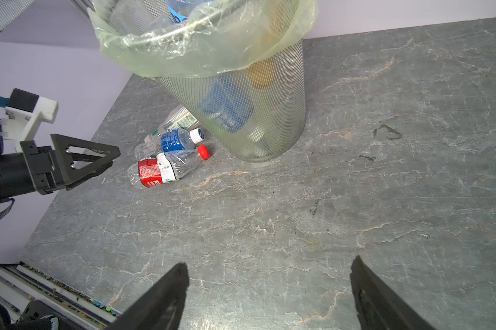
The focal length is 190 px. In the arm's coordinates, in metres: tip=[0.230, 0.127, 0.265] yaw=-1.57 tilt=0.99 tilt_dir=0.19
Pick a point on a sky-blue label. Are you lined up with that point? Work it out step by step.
Sky-blue label: pixel (172, 144)
Spot straight below the gripper: (310, 274)
Gap right in the image: about -0.283 m
Gap up in the image: about 0.248 m
Image right, in the arm's axes = (cos(yaw), sin(yaw)) = (cos(-1.57), sin(-1.57)) = (0.001, -1.000)
Image up, in the arm's axes = (-sin(yaw), cos(yaw)) = (1.000, 0.001)
Move = gap right * image right + gap up * image up = -0.283 * (0.001, -1.000) + 0.248 * (1.000, 0.001) = (0.248, 0.283) m
New position = tip + move = (0.230, 0.127) + (0.248, 0.283) = (0.478, 0.410) m
Length of the move = sqrt(0.248^2 + 0.283^2) = 0.376 m
Lined up (within 0.02 m)? 0.376 >= 0.02, so no
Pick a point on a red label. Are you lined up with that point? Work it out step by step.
Red label: pixel (149, 167)
Spot straight below the gripper: (310, 274)
Gap right in the image: about -0.318 m
Gap up in the image: about 0.191 m
Image right, in the arm's axes = (cos(yaw), sin(yaw)) = (cos(-1.57), sin(-1.57)) = (0.001, -1.000)
Image up, in the arm's axes = (-sin(yaw), cos(yaw)) = (1.000, 0.001)
Move = gap right * image right + gap up * image up = -0.318 * (0.001, -1.000) + 0.191 * (1.000, 0.001) = (0.191, 0.318) m
New position = tip + move = (0.230, 0.127) + (0.191, 0.318) = (0.421, 0.445) m
Length of the move = sqrt(0.191^2 + 0.318^2) = 0.371 m
Lined up (within 0.02 m)? 0.371 >= 0.02, so no
